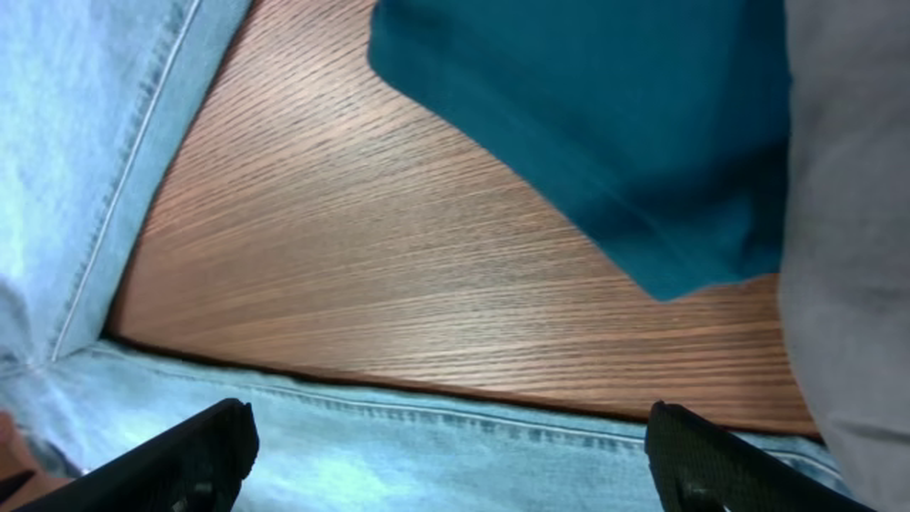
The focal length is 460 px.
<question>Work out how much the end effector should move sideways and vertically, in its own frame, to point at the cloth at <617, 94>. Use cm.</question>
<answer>right: 5.5, up: 5.6</answer>
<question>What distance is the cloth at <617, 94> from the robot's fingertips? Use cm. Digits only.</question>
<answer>12.0</answer>
